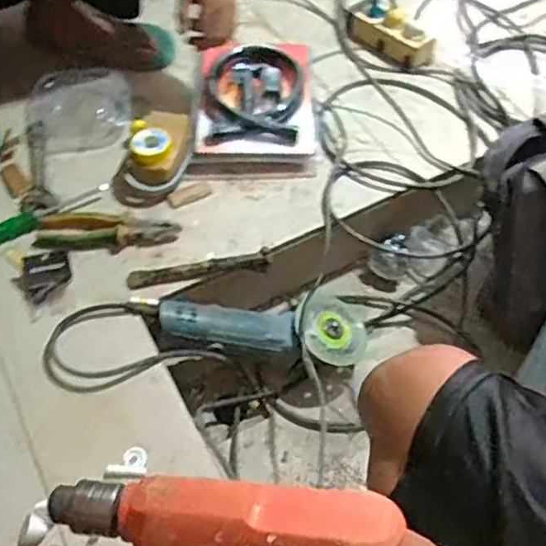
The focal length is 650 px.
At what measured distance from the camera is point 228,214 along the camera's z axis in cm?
89.2

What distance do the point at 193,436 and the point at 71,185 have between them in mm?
444

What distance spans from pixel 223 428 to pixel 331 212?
1.060 ft

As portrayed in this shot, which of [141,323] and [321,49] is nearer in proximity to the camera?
[141,323]

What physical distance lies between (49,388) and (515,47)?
91.4 centimetres

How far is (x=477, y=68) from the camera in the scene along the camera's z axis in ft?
3.433

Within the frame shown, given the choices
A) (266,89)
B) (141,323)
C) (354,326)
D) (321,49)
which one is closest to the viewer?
(141,323)

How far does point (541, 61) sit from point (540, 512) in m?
0.860

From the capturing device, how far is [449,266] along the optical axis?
38.32 inches

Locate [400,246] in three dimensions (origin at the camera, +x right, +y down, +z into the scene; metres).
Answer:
(0.187, -0.039, 0.964)

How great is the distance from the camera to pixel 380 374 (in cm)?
58.2

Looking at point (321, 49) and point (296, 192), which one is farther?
point (321, 49)

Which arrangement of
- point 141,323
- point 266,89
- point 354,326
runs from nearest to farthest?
1. point 141,323
2. point 354,326
3. point 266,89

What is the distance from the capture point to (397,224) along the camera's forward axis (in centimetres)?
97.0

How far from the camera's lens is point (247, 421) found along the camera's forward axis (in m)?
0.851

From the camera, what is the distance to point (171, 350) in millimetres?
782

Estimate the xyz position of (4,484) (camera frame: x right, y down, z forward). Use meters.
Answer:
(-0.286, 0.225, 0.680)

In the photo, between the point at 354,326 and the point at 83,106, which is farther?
the point at 83,106

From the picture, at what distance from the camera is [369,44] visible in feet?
3.570

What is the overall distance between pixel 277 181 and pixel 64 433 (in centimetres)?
43.9

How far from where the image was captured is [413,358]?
0.582m

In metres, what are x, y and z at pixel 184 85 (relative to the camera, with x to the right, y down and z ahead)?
(-0.147, -0.311, 1.079)

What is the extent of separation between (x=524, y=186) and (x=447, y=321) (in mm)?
245
